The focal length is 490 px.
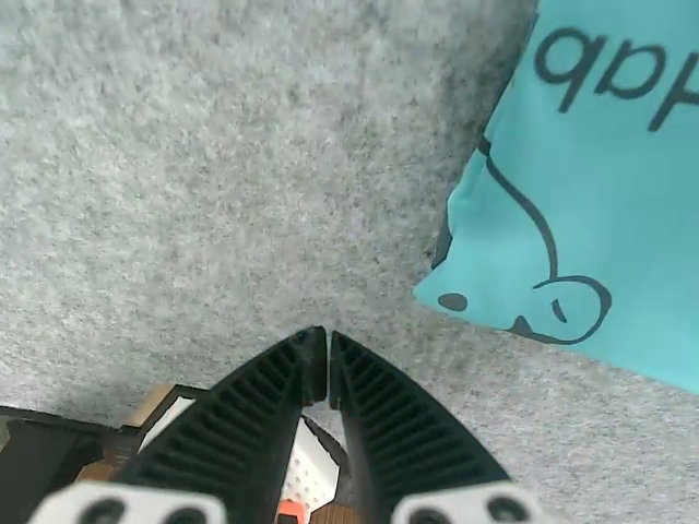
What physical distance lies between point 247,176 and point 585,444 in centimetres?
20.7

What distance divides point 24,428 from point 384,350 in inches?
8.70

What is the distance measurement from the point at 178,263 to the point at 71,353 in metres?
0.094

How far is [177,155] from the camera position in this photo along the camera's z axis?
176 millimetres

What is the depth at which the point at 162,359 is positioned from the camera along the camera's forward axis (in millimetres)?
245

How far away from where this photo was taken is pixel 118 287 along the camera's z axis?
21.9 centimetres

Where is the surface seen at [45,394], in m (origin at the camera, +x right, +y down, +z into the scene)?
(-0.168, 0.076, 0.278)

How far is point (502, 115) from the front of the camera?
13.0 cm

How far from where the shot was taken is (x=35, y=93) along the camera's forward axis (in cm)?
16.8

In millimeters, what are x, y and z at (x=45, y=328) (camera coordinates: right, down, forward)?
(-146, 34, 243)

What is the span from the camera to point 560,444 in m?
0.247

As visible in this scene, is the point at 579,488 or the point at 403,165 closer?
the point at 403,165

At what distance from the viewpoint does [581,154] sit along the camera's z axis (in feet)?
0.421

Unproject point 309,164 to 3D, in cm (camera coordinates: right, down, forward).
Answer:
(-1.2, -3.3, 17.1)

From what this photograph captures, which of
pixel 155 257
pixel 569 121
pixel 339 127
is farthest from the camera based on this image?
pixel 155 257

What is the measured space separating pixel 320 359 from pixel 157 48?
0.108 m

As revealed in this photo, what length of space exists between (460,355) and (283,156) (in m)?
0.116

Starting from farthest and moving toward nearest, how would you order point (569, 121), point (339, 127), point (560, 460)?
point (560, 460)
point (339, 127)
point (569, 121)

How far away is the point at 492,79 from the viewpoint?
0.479ft

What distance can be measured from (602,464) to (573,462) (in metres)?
0.014

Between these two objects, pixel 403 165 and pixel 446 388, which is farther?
pixel 446 388

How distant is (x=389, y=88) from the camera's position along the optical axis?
15.2cm
